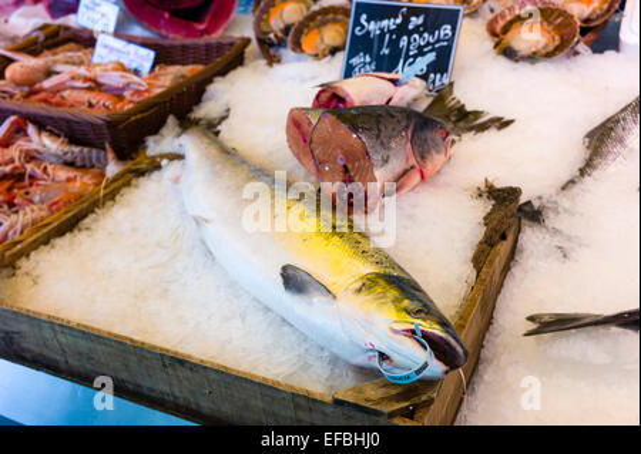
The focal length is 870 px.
Q: Need the closer of the fish tail fin at 462,114 and the spot at 56,333 to the camera.
A: Weighing the fish tail fin at 462,114 against the spot at 56,333 for camera distance, the nearer is the spot at 56,333.
Q: How much distance separates the camera from the spot at 536,135?
A: Seen from the camera, the spot at 536,135 lies at a depth of 1.38m.
Q: What is the depth value of the spot at 251,189?
A: From the lens, the spot at 251,189 is about 1.28m away.
Q: Tell me how far it is between the spot at 536,135 and the fish tail fin at 462,114.
A: From the spot at 536,135 to the fish tail fin at 462,114 it is 0.14m.
Q: what depth is the spot at 366,118 at
A: By my estimate, the spot at 366,118 is 1.27m from the camera.
Q: Now find how far the spot at 366,118 is from the spot at 56,333.
A: The distance of the spot at 56,333 from the spot at 366,118 is about 0.53m.
